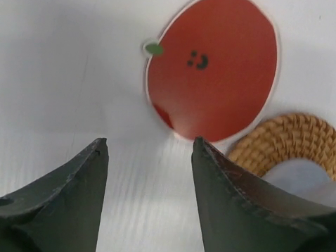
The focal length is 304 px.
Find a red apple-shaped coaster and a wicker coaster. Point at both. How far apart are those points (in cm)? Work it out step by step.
Red apple-shaped coaster: pixel (212, 65), depth ≈ 16.6 cm
Wicker coaster: pixel (292, 140), depth ≈ 18.5 cm
Offset across the image ≈ 6.8 cm
Depth offset = 18.5 − 16.6 = 1.9 cm
Straight-line distance = √(offset across the image² + depth offset²) = √(6.8² + 1.9²) = 7.1 cm
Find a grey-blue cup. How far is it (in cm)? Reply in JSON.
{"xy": [318, 182], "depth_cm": 18.2}
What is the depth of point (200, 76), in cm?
16.5
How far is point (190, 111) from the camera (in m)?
0.168
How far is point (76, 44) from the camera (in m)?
0.146
